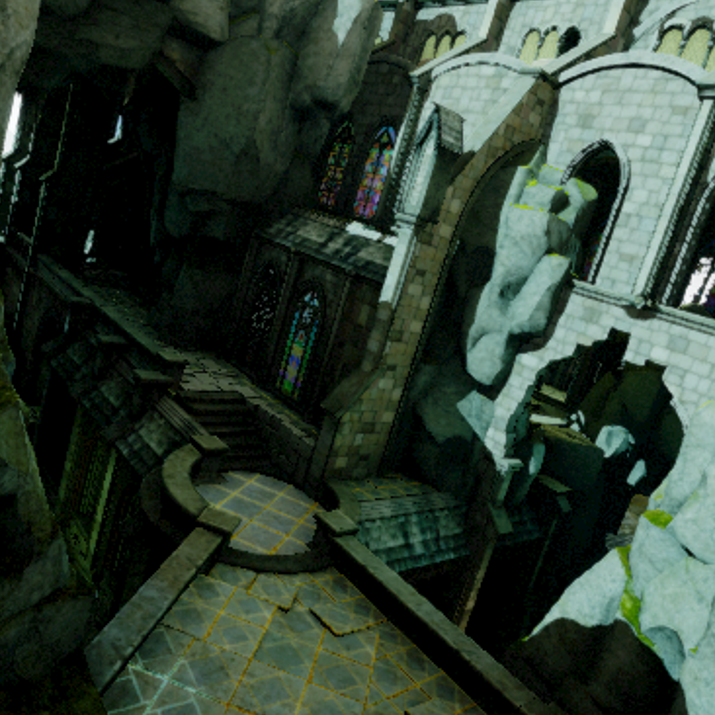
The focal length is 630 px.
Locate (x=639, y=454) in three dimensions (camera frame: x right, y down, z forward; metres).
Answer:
(14.57, 4.90, 32.68)

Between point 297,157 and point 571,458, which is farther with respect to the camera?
point 571,458

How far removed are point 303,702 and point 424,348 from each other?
12721 mm

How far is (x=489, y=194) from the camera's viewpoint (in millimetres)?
21259

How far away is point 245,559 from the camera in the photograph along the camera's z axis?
16180 mm

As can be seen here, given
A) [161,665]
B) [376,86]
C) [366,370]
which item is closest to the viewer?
[161,665]

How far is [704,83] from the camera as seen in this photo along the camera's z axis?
17.0 m

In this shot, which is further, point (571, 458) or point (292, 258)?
point (571, 458)

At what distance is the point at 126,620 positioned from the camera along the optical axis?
1199 cm

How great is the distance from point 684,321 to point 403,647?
11.6m

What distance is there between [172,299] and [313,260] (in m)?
7.74

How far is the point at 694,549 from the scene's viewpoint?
12.1 meters

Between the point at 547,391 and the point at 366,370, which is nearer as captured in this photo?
the point at 366,370

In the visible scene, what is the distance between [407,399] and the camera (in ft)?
71.9

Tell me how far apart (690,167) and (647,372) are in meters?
15.8

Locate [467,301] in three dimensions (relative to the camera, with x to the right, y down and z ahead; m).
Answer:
(3.80, -1.97, 21.50)

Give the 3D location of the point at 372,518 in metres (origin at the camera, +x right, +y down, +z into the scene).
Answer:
(0.46, 5.01, 19.90)

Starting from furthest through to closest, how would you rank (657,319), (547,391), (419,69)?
1. (547,391)
2. (419,69)
3. (657,319)

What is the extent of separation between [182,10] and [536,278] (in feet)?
52.6

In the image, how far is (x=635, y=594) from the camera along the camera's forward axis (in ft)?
43.0

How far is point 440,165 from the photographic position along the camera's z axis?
19020mm

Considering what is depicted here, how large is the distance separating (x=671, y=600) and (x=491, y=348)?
10.6 meters

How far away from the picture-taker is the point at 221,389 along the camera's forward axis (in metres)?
23.9
